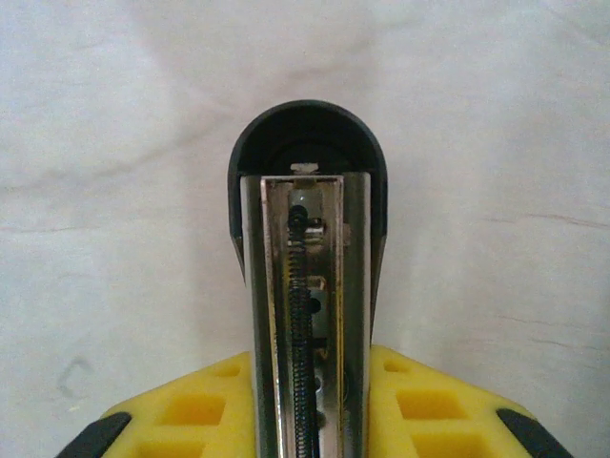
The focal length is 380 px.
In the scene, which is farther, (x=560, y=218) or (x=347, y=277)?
(x=560, y=218)

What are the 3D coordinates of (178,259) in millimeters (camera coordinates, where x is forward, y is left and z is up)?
(112, 36, -9)

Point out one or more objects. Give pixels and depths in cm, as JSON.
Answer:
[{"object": "stapler", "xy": [305, 239], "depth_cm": 6.4}]

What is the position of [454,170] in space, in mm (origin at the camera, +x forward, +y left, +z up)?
(96, -39, 15)

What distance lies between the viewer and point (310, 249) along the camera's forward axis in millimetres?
64

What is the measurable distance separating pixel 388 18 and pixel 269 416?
9.7 centimetres

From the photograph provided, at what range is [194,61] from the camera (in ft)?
0.348

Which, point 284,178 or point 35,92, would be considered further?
point 35,92

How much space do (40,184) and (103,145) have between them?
26 mm

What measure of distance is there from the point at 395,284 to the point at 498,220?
0.101 feet

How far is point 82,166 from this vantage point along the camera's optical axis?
0.379 ft

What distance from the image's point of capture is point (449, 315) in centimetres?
9.9

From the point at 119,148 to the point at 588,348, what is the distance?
5.50 inches

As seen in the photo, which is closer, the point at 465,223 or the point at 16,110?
the point at 465,223

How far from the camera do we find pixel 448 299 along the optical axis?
0.099 meters

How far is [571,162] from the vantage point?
0.091 m

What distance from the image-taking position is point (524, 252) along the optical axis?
3.71 inches

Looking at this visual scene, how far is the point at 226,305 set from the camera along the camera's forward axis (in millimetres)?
110
